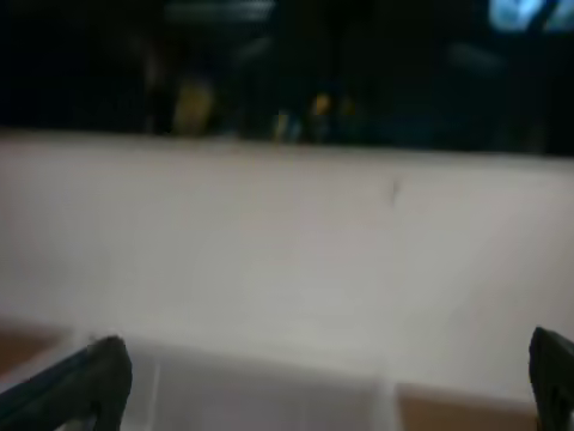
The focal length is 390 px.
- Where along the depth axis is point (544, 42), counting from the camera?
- 0.542 m
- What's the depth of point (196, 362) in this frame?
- 0.496 m
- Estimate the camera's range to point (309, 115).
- 0.636 m
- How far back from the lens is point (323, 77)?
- 0.622 m
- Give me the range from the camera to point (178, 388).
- 0.506 m
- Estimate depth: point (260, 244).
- 0.690 m
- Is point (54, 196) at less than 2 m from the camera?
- yes
